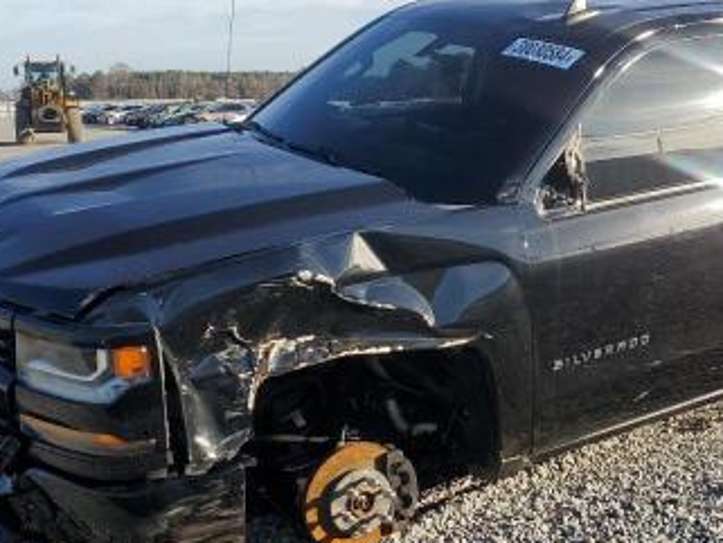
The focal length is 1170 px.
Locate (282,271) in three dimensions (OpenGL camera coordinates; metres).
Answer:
(-0.22, 0.00, -3.37)

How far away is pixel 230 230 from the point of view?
349 cm

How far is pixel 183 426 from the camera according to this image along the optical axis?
10.7 feet

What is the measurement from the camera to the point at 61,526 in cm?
340

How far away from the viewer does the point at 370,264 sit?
3.53 m

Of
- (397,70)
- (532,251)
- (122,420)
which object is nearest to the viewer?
(122,420)

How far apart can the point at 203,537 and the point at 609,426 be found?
5.08 feet

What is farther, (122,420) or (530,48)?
(530,48)

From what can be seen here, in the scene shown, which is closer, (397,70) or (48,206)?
(48,206)

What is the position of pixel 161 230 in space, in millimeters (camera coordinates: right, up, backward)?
(-578, 118, -3503)

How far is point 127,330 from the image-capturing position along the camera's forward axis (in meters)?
3.16

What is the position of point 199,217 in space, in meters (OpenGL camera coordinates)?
(-0.48, 0.16, -3.58)

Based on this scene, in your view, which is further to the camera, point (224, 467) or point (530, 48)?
point (530, 48)

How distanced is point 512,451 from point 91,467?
1.37 m

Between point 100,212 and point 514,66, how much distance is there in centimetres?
162

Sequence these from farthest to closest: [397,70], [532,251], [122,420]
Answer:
[397,70], [532,251], [122,420]

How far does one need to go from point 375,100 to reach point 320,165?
655 mm

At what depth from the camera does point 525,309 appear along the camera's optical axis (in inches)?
150

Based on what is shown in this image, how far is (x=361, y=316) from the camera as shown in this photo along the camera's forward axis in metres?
3.50

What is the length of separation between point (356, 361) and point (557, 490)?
1102 mm

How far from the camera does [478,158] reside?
4044 millimetres

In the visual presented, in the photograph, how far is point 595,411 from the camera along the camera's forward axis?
405 cm

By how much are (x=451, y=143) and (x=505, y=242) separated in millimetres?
579
